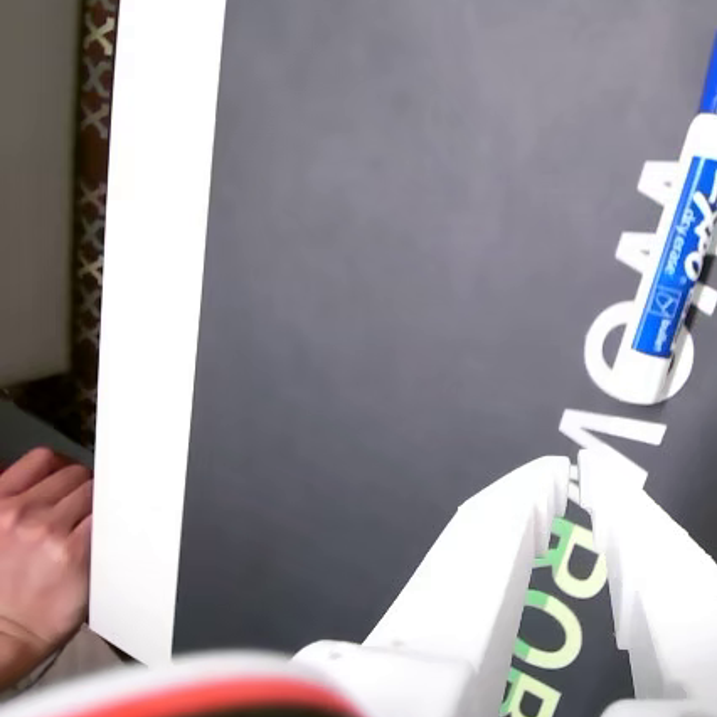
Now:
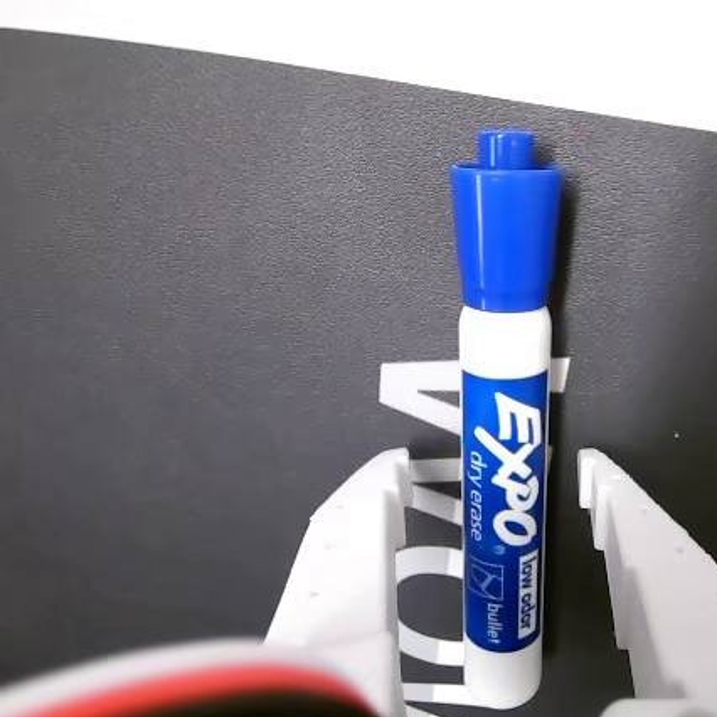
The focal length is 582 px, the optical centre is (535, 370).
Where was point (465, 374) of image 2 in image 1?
[691, 164]
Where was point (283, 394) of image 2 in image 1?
[562, 188]
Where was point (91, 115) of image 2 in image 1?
[503, 2]
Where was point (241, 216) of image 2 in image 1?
[572, 68]
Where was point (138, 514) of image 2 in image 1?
[443, 267]
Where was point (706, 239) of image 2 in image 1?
out of view
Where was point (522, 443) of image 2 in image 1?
out of view
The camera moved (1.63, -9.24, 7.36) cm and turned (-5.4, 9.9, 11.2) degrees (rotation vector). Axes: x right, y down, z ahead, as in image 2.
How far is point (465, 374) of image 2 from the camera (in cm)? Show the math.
Same point in image 1: (691, 164)
Lens distortion: small
Without the rotation = (691, 164) rotated by (5.4, -9.9, -11.2) degrees = (543, 89)
Shift in y = 89 − 374 = -285 px
Pixels from centre = 89 − 370 = -281 px
Depth = (focal length × move down − pixels from centre × move ahead) ÷ shift = (582 × (-9.24) − (-281) × 7.36) ÷ (-285) = (-5377.68 − (-2068.16)) ÷ (-285) = -3309.52 ÷ (-285) = 11.6 cm
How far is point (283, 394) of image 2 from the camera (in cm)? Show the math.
Same point in image 1: (562, 188)
Lens distortion: small
Without the rotation = (562, 188) rotated by (5.4, -9.9, -11.2) degrees = (417, 131)
Shift in y = 131 − 394 = -263 px
Pixels from centre = 131 − 370 = -239 px
Depth = (focal length × move down − pixels from centre × move ahead) ÷ shift = (582 × (-9.24) − (-239) × 7.36) ÷ (-263) = (-5377.68 − (-1759.04)) ÷ (-263) = -3618.64 ÷ (-263) = 13.8 cm
